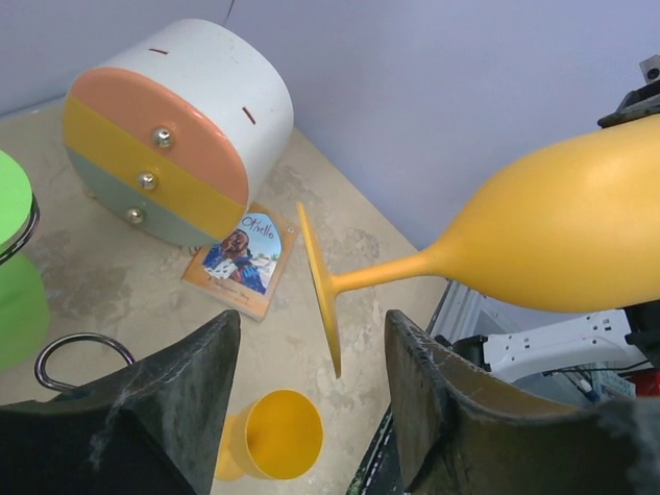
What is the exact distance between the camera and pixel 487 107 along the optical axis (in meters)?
0.705

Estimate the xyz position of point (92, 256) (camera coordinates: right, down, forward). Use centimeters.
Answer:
(-31.4, 1.2, 53.5)

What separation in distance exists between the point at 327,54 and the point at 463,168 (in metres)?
0.346

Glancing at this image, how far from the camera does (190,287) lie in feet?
1.922

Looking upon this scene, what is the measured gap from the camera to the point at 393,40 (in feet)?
2.361

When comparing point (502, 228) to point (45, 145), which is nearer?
point (502, 228)

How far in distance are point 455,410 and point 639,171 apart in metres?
0.137

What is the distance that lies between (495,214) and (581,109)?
0.614 m

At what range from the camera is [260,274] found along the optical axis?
2.126ft

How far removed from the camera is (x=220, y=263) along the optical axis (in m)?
0.622

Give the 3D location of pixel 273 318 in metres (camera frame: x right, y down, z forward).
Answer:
(-0.088, 0.110, 0.633)

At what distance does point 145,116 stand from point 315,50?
48.1 cm

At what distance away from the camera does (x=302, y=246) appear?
0.735 metres

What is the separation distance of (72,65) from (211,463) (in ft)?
2.318

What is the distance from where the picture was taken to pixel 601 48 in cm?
58.5

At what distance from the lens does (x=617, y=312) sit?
0.505 meters

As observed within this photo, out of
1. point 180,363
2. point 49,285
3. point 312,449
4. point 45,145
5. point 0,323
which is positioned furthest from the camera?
point 45,145

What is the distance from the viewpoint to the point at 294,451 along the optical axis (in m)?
0.423

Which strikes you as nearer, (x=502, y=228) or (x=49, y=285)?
(x=502, y=228)

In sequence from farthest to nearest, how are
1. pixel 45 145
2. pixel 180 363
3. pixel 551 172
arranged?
1. pixel 45 145
2. pixel 551 172
3. pixel 180 363

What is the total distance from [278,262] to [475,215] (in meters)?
0.528

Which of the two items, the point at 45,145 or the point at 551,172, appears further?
the point at 45,145

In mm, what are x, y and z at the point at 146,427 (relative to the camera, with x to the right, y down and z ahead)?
(-32, 32, 71)
